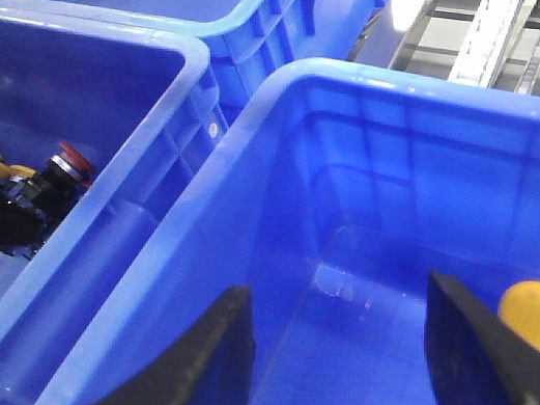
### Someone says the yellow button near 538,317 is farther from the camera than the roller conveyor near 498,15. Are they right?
No

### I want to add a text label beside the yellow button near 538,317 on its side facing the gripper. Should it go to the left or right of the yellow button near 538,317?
Left

